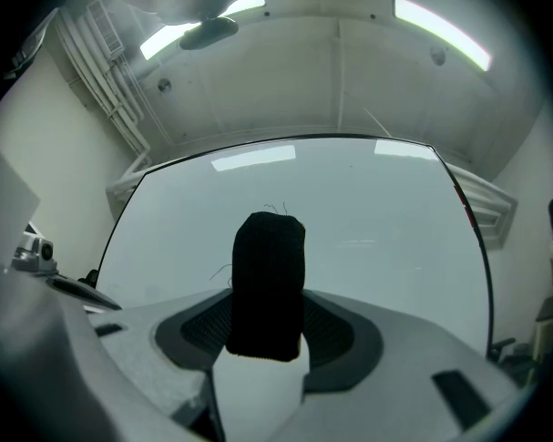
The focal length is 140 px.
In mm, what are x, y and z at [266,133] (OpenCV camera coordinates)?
(-128, -1178, 1674)

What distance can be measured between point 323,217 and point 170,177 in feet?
1.757

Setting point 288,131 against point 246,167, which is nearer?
point 246,167

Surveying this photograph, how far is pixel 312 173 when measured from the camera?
0.959ft

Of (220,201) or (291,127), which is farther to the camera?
(291,127)

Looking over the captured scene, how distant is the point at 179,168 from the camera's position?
441mm

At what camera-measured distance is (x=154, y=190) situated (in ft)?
1.348

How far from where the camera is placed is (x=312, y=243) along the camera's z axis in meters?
0.218

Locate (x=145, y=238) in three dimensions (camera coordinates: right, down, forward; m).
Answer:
(-0.376, 0.048, 0.300)

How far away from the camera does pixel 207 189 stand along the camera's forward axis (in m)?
0.335

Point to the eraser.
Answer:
[269,284]

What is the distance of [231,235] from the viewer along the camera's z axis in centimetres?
25.2

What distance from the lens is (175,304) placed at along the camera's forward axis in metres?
0.191

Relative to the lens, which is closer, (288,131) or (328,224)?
(328,224)

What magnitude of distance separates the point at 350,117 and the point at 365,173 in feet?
6.307

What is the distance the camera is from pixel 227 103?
143.6cm

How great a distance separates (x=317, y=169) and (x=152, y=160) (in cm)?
265.4

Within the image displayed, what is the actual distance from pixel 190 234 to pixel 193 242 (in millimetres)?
25
